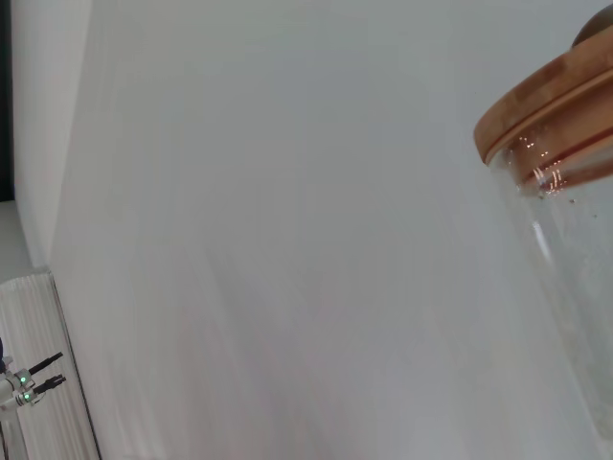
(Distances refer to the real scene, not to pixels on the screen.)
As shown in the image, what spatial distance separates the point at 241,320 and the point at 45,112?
5.792 feet

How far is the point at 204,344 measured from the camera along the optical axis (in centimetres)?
128.4

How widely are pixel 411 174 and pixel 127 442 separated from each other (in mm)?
1832

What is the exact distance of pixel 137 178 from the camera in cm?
151.5

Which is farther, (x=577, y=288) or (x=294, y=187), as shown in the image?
(x=294, y=187)

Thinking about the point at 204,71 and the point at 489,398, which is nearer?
the point at 489,398

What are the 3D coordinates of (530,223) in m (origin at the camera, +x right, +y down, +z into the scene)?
(0.097, -0.004, 0.261)

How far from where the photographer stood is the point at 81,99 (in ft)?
6.185

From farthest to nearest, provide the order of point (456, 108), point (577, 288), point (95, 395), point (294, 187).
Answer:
point (95, 395)
point (294, 187)
point (456, 108)
point (577, 288)

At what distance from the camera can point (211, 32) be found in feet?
3.314

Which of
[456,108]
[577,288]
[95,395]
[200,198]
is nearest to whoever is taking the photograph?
[577,288]

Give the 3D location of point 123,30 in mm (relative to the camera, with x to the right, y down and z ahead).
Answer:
(-462, -490, 1424)

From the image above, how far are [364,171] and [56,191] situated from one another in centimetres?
215.0

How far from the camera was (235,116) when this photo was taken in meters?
0.983

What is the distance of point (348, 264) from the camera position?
77.7cm

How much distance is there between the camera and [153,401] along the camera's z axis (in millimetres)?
1727

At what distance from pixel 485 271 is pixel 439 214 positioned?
0.080 meters

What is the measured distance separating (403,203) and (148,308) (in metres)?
1.123

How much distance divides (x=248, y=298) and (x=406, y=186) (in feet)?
1.609

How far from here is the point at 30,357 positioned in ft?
9.781

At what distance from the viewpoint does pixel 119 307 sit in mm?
1902

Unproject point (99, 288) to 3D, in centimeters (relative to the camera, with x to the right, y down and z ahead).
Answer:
(-77.8, 20.8, 212.3)

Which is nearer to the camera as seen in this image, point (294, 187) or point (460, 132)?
point (460, 132)
